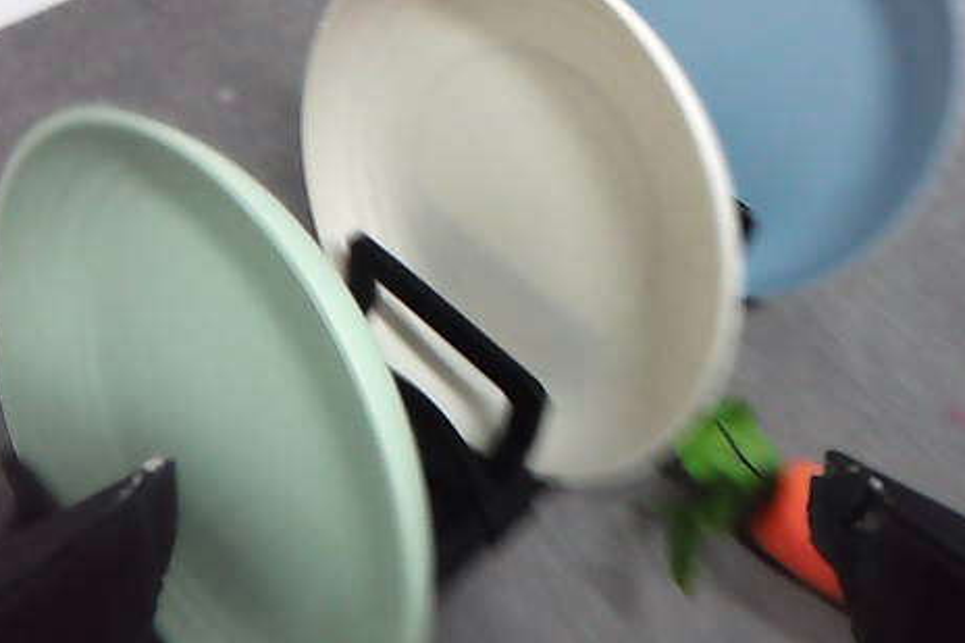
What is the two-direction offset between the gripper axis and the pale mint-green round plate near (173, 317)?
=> The alignment correction needed for the pale mint-green round plate near (173, 317) in gripper coordinates is 0.109 m to the left and 0.045 m down.
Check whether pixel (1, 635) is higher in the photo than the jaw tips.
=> No.
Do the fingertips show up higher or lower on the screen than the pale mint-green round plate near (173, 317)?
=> The fingertips are lower in the image.
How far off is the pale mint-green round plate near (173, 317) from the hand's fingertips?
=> The pale mint-green round plate near (173, 317) is 0.219 m away.
